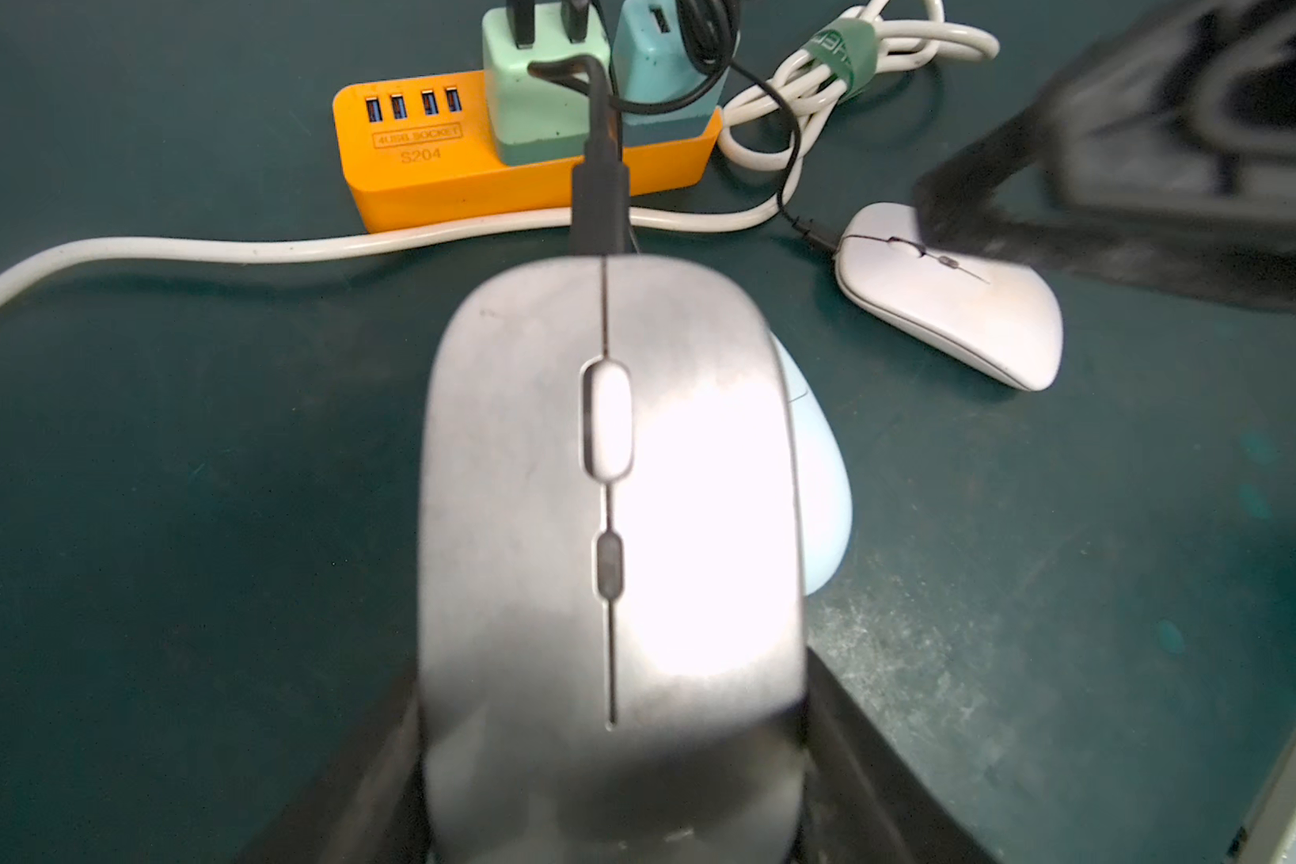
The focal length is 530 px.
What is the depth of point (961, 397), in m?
0.241
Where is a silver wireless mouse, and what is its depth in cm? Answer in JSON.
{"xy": [610, 579], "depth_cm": 7.0}
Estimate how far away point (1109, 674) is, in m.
0.211
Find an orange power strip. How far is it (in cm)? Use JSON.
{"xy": [425, 173], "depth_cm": 20.2}
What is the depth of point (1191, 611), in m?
0.224
